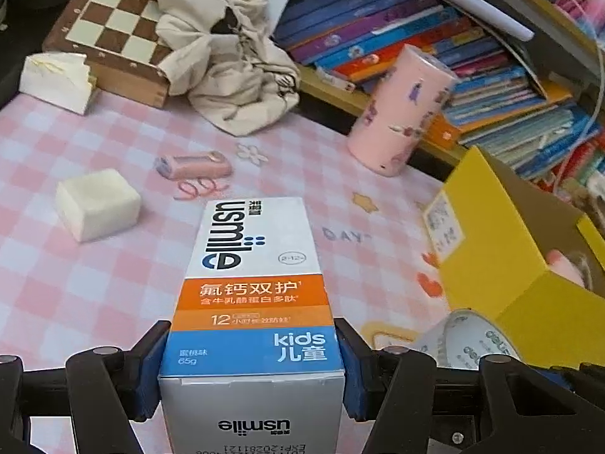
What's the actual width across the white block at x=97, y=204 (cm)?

6.1 centimeters

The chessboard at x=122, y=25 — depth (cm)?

46.5 centimeters

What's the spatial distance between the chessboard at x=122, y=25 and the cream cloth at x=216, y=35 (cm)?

10.4 centimeters

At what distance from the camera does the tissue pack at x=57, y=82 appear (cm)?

41.2 centimeters

